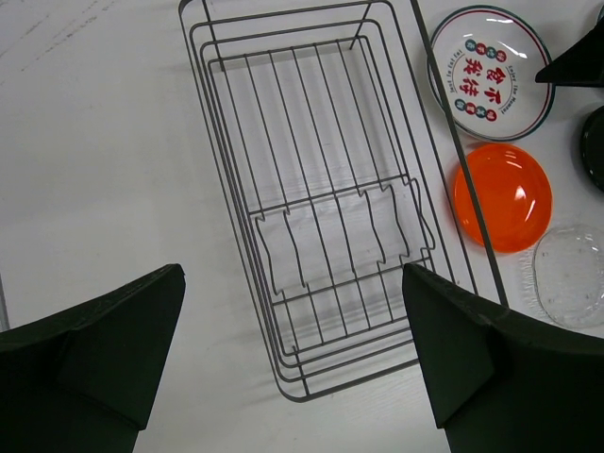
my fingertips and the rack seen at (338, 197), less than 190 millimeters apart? No.
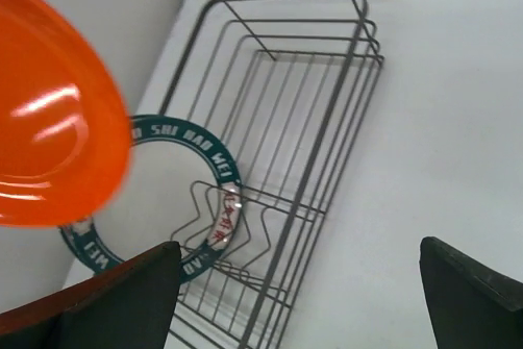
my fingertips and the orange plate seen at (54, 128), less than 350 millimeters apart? Yes.
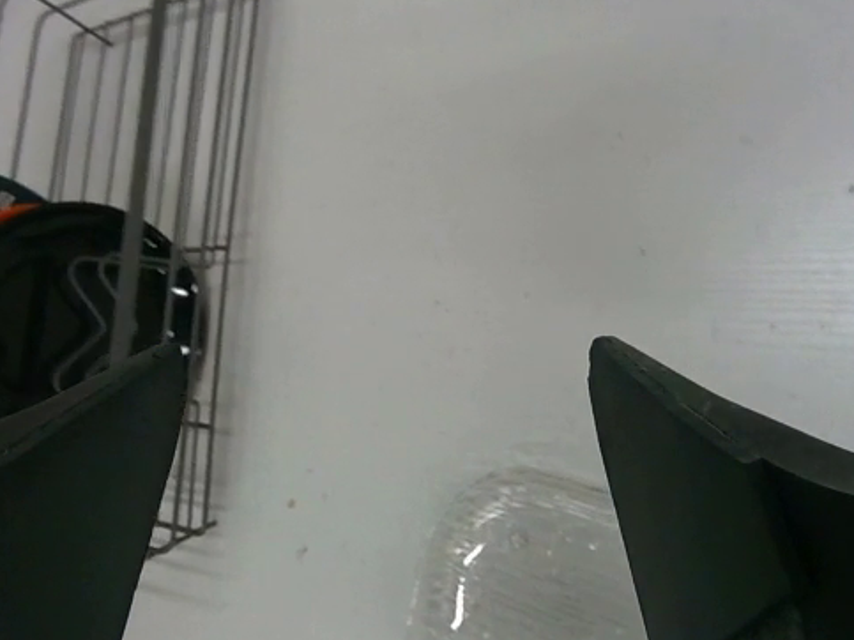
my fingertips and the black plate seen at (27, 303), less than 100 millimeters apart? No.
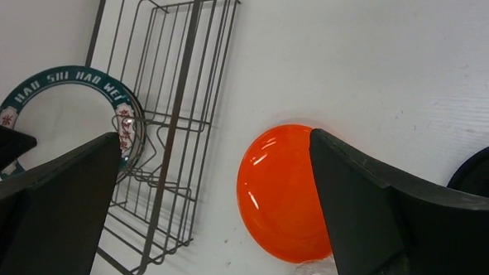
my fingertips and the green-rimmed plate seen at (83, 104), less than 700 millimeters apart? Yes.
